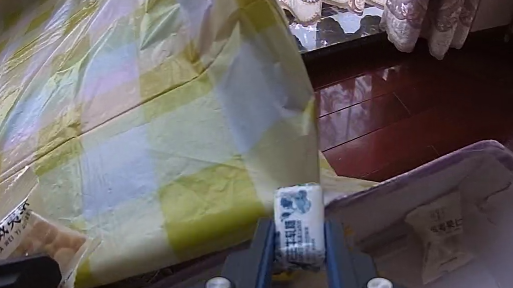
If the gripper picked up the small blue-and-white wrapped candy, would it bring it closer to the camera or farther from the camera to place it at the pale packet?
farther
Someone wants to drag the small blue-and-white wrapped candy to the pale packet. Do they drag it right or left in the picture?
right
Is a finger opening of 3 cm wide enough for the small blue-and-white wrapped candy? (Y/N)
Y
